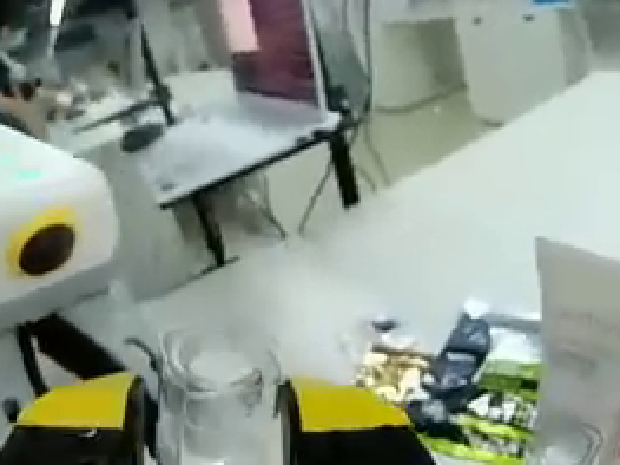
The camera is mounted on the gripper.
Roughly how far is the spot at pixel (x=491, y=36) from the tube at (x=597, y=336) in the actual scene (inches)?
about 114.8 in
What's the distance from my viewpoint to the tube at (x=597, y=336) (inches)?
about 6.4 in
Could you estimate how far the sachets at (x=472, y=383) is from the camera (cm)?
about 36.2 cm
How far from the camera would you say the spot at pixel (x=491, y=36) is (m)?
about 2.656 m
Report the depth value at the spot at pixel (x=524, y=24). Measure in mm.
about 2394 mm
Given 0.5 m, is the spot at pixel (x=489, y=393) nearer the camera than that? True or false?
true
